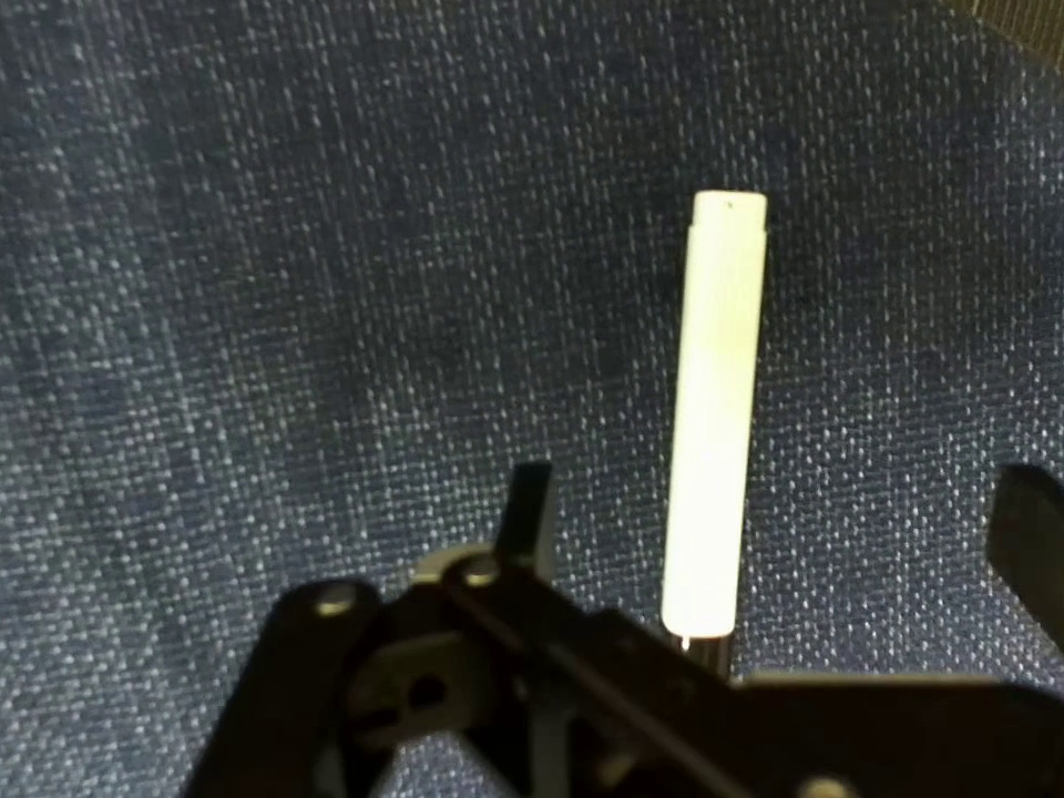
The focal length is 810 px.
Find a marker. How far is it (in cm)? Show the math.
Pixel: (717, 308)
Edge pixels: (674, 429), (748, 435)
Span in the image = sqrt((748 - 674)**2 + (435 - 429)**2) = 74 px
Physical span ~ 1.7 cm
Depth = focal length * physical span / span in the image = 810 * 1.7 / 74 = 18.6 cm
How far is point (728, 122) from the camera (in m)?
0.176
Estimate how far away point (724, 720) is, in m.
0.080
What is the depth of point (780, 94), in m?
0.175
